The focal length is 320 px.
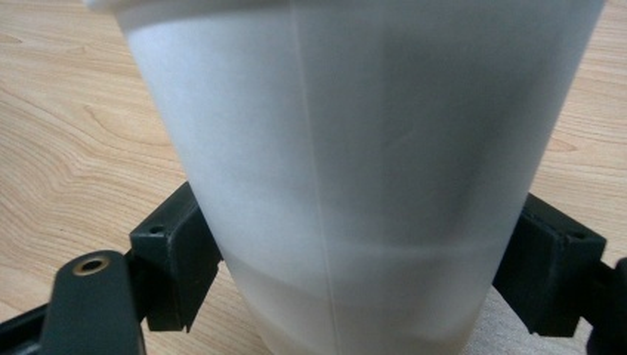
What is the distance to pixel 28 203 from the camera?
0.166 metres

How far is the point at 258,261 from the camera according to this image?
0.059m

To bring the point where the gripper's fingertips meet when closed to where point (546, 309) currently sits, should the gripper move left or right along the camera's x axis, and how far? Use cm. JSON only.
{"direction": "right", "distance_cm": 4.0}

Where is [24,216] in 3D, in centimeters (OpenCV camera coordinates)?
(-14.5, 2.0, 16.1)

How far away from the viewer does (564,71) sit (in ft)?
0.136

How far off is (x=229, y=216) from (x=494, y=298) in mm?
106

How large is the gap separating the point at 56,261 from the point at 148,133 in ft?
0.272

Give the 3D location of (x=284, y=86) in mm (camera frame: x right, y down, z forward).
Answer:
(-3, -10, 37)

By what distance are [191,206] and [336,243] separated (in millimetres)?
39

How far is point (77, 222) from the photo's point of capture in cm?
15.5

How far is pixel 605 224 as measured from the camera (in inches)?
5.03

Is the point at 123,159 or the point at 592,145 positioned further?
the point at 123,159

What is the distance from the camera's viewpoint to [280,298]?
0.064 metres

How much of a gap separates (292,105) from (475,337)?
10.9 centimetres

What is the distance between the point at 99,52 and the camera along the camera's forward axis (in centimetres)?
27.0

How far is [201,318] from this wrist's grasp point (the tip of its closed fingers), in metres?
0.069

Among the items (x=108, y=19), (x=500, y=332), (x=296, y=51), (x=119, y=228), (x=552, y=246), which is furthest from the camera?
(x=108, y=19)

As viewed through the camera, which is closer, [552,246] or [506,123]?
[506,123]

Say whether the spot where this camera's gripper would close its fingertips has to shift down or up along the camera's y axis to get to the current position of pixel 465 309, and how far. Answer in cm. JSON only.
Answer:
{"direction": "down", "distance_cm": 2.2}

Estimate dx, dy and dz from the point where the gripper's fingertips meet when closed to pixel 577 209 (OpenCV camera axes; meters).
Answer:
(0.102, 0.007, 0.021)

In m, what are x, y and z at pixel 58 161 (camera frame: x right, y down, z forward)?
(-0.148, -0.009, 0.185)

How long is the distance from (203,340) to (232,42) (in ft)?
0.370

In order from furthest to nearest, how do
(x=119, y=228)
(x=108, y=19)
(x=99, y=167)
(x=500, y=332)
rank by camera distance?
1. (x=108, y=19)
2. (x=99, y=167)
3. (x=119, y=228)
4. (x=500, y=332)

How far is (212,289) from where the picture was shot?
0.127 meters

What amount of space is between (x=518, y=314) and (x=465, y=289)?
22 mm

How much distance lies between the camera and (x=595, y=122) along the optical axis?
164mm

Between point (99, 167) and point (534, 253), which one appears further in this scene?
point (99, 167)
